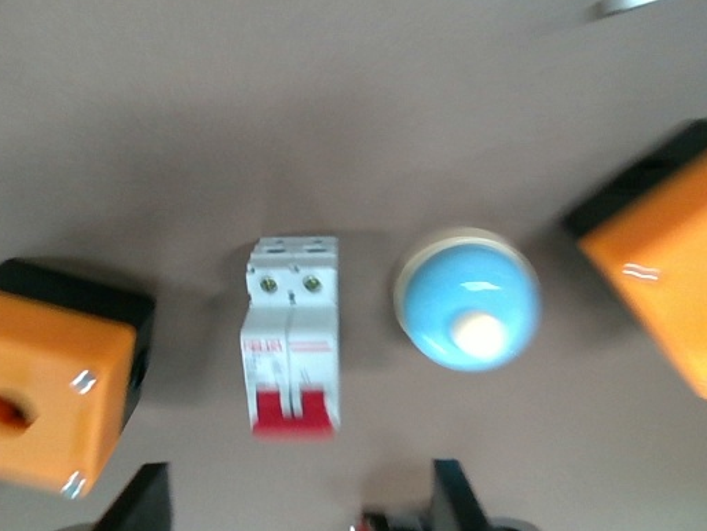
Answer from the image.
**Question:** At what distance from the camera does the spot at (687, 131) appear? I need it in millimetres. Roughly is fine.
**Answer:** 229 millimeters

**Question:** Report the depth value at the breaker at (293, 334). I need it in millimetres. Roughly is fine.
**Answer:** 199 millimeters

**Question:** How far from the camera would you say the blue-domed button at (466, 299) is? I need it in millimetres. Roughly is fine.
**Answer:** 222 millimeters

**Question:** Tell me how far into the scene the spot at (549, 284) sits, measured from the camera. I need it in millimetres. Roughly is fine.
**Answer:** 261 millimeters

